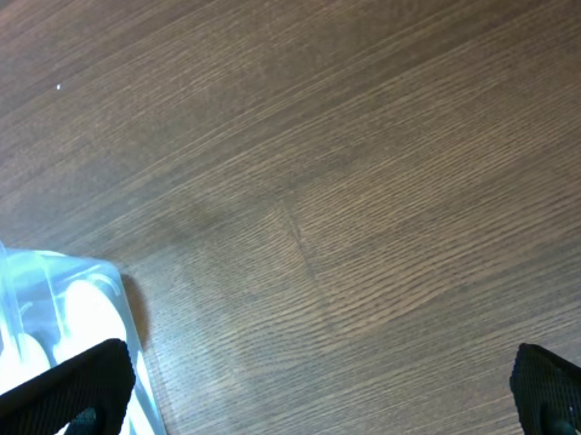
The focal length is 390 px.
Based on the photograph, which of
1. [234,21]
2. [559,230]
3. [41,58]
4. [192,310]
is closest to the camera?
[559,230]

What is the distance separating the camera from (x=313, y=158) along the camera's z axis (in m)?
0.27

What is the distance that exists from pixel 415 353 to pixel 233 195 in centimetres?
15.9

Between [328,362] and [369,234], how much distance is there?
0.280 feet

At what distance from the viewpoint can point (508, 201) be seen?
22.8 centimetres

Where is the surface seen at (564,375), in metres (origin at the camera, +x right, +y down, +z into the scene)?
(0.053, 0.031, 0.072)

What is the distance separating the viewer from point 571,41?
0.23 meters

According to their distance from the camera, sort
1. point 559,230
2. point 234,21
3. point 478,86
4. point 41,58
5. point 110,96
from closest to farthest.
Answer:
point 559,230 → point 478,86 → point 234,21 → point 110,96 → point 41,58

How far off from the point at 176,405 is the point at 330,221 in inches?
6.42

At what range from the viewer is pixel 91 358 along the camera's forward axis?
0.08 meters

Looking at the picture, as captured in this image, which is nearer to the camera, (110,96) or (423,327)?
(423,327)

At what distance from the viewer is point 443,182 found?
9.47 inches

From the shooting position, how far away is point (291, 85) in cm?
27.9

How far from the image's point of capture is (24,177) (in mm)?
336

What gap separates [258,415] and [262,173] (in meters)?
0.16

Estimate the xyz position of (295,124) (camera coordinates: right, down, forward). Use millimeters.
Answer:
(4, -65, 275)

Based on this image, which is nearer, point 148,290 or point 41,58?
point 148,290

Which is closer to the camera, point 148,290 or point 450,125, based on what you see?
point 450,125

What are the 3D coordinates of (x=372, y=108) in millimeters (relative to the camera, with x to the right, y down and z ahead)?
(56, -73, 260)

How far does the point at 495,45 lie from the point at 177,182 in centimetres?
23.6

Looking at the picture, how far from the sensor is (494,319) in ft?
0.73

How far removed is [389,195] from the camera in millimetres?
249

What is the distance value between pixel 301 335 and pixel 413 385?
7.5 centimetres
